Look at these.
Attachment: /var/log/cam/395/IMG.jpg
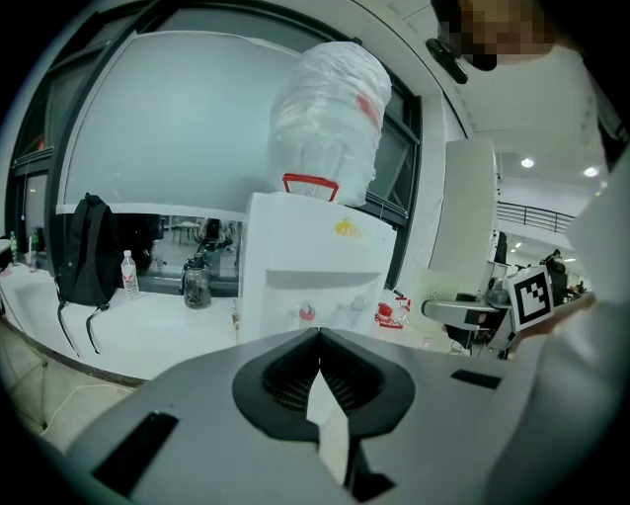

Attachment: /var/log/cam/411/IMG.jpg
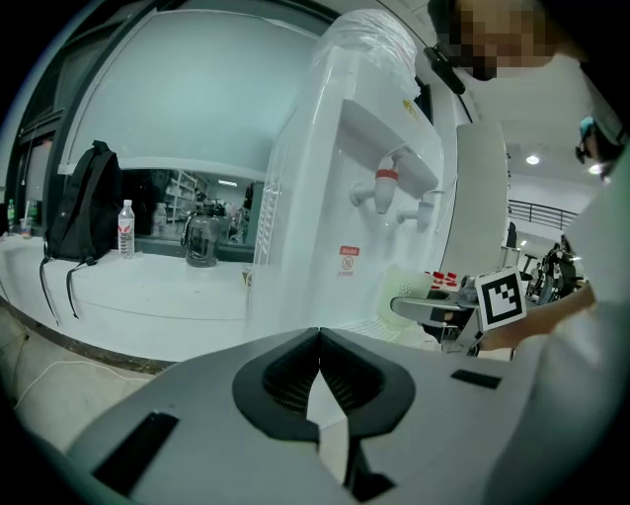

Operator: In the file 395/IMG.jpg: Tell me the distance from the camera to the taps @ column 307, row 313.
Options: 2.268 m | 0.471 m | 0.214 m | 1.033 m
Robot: 0.214 m
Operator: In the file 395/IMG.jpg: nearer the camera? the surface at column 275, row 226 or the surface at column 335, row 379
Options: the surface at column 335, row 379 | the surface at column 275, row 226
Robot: the surface at column 335, row 379
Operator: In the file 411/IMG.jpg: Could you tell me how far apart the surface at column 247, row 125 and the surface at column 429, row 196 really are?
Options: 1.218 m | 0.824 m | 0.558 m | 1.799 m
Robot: 0.824 m
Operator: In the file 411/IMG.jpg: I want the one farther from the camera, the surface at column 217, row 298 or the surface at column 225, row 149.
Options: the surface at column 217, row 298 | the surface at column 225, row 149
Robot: the surface at column 225, row 149
